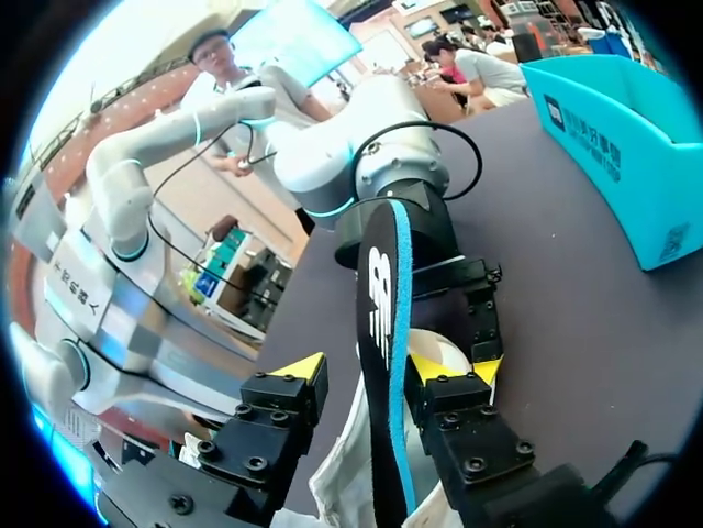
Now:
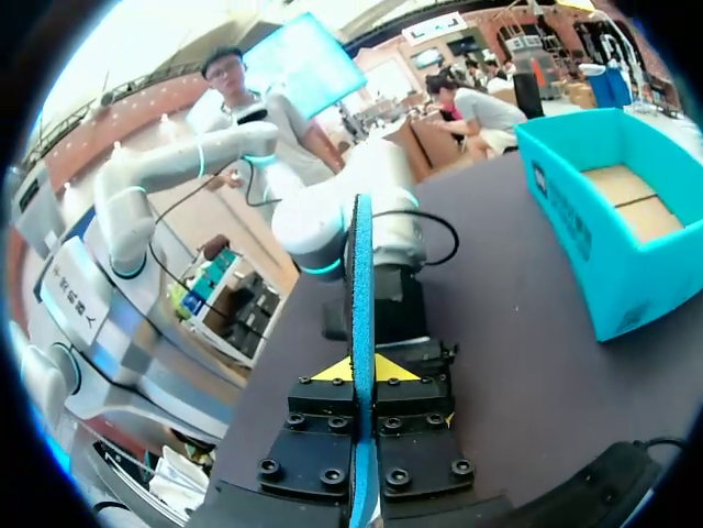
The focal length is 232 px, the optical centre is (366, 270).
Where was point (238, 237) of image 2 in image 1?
[247, 216]
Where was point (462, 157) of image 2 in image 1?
[468, 117]
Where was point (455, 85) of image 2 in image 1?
[454, 47]
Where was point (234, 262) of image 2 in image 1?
[244, 240]
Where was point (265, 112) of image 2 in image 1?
[259, 83]
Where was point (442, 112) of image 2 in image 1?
[442, 77]
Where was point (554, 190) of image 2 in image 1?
[571, 119]
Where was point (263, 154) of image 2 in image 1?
[261, 117]
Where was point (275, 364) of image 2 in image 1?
[290, 328]
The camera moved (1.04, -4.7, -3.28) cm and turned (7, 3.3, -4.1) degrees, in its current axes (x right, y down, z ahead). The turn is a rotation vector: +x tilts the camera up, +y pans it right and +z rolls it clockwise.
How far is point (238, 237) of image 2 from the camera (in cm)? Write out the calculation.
Same point in image 1: (247, 216)
Lens distortion: too large to triangulate
Estimated depth ≈ 265.4 cm
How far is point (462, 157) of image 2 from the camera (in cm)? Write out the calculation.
Same point in image 1: (468, 117)
Lens distortion: too large to triangulate
Estimated depth ≈ 249.5 cm
